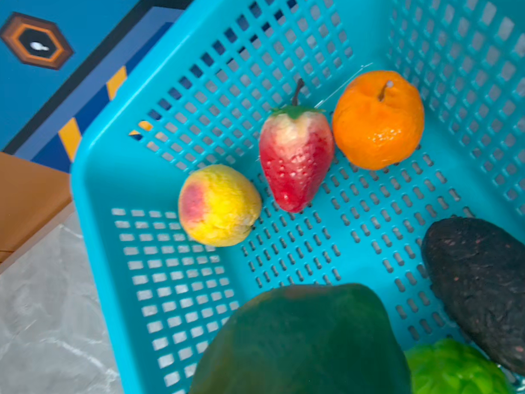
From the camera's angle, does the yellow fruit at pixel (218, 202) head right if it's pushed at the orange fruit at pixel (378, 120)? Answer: Yes.
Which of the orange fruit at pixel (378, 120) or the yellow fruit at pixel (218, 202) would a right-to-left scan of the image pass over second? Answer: The yellow fruit.
